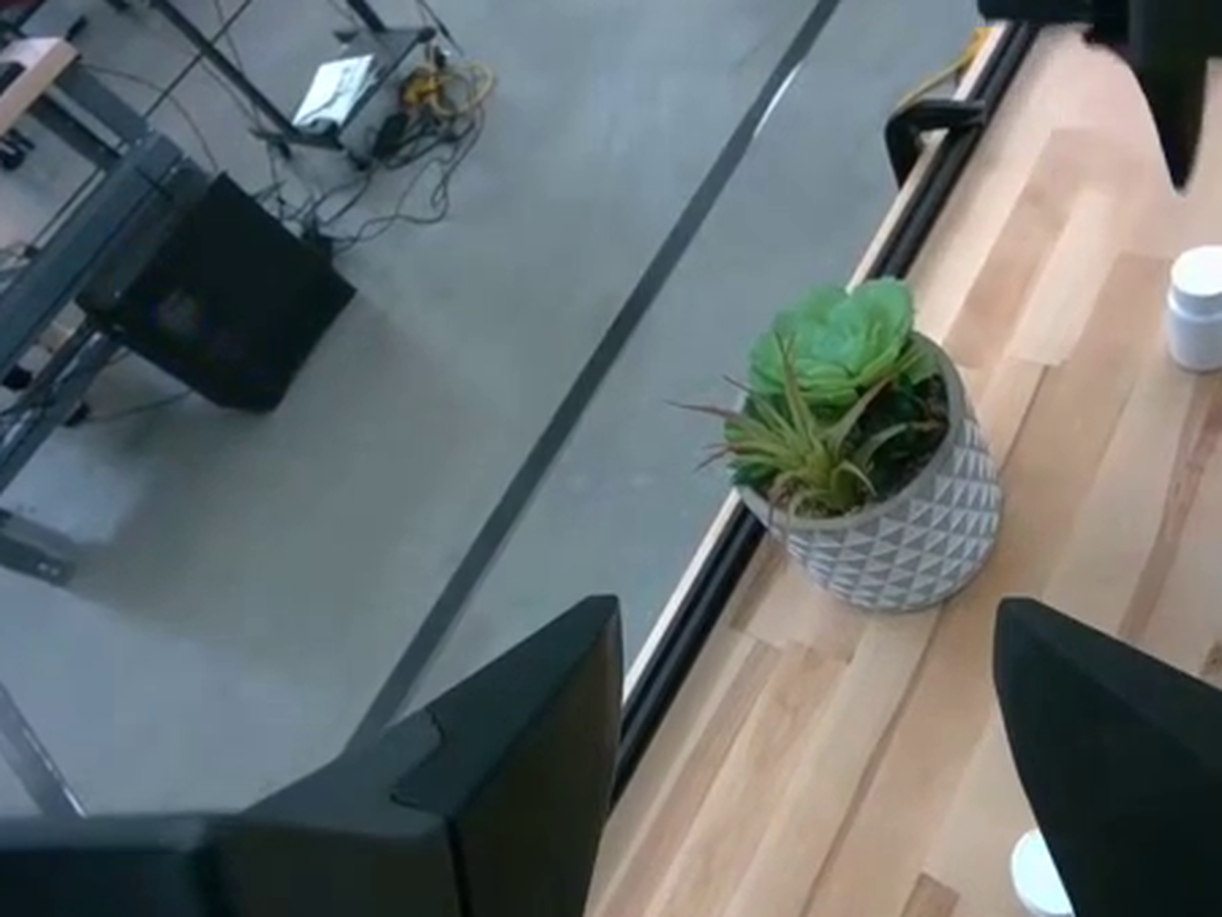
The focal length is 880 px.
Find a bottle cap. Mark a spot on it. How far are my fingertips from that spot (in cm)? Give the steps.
Where the fingertips would meet: pixel (813, 636), depth: about 11.0 cm
Bottle cap: pixel (1209, 265), depth: about 48.6 cm
Ahead = object depth - fingertip depth = 48.6 - 11.0 = 37.6 cm
Right of the fingertips: about 25.5 cm
Down from the fingertips: about -14.0 cm
Straight-line distance = sqrt(ahead^2 + right^2 + down^2) = sqrt(37.6^2 + 25.5^2 + (-14.0)^2) = 47.5 cm
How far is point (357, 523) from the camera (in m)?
2.132
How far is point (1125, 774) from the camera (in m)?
0.077
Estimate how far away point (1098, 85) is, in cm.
68.0
